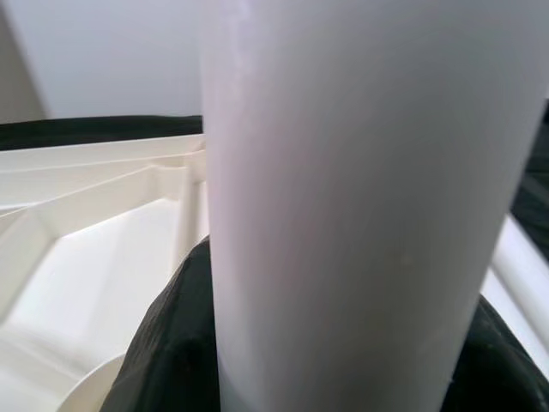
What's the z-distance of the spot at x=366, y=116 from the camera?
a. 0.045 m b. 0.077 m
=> a.
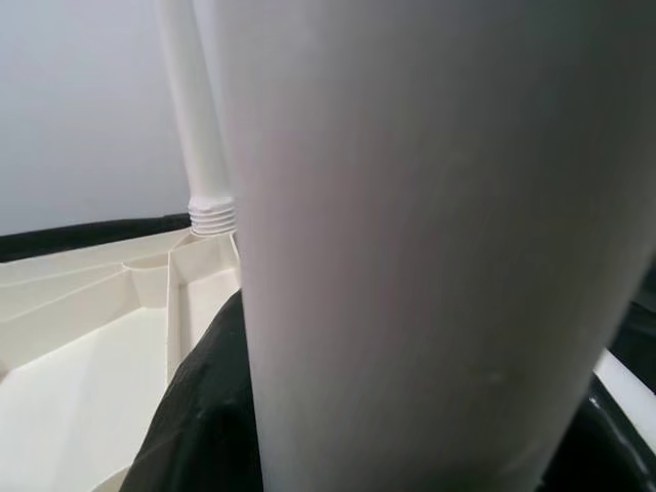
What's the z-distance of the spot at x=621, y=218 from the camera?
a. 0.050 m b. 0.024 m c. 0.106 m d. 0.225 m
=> a.
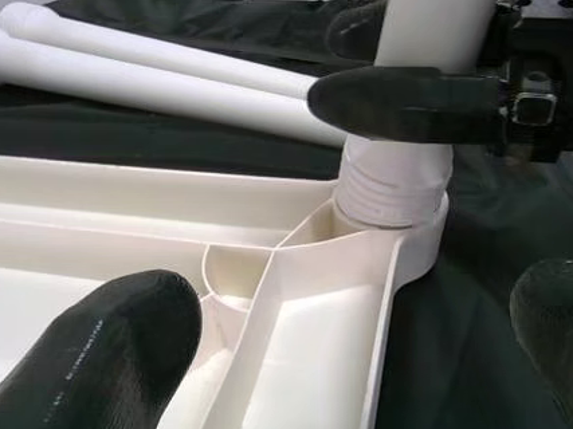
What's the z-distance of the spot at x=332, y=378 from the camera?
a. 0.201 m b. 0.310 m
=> a.
